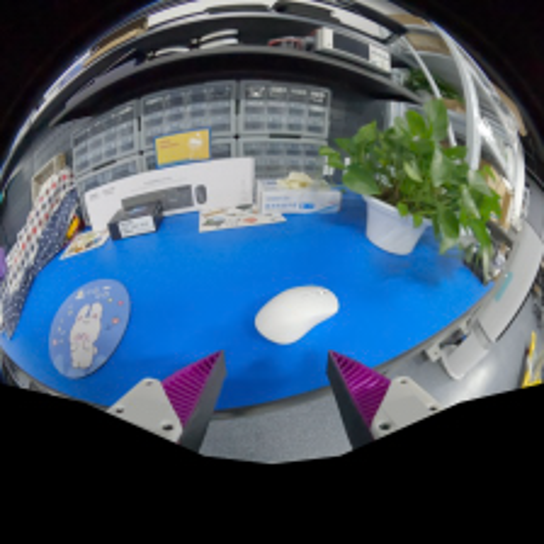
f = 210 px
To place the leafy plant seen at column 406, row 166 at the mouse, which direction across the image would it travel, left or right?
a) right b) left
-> b
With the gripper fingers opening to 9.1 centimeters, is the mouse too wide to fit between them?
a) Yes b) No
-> b
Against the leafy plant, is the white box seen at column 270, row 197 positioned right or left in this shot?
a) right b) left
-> b
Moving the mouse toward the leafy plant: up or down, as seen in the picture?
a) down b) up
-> b
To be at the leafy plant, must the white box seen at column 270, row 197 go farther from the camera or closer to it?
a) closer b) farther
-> a
